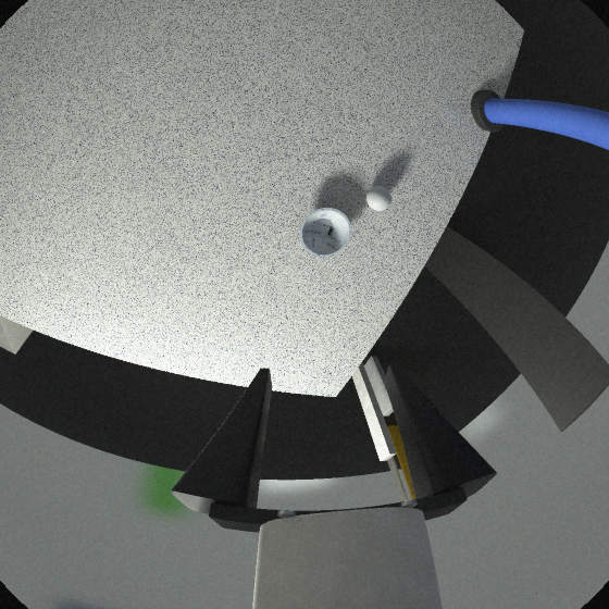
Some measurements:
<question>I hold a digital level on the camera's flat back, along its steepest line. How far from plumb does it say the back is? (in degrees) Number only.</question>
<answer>54</answer>
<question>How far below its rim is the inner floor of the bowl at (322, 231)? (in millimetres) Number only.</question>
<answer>25</answer>
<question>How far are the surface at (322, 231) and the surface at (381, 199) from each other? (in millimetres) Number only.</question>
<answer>116</answer>
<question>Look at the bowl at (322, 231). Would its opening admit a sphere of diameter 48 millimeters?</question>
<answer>yep</answer>
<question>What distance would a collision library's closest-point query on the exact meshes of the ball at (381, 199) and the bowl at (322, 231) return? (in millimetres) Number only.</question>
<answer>44</answer>
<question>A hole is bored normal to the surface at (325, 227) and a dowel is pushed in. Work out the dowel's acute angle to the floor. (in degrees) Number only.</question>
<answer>90</answer>
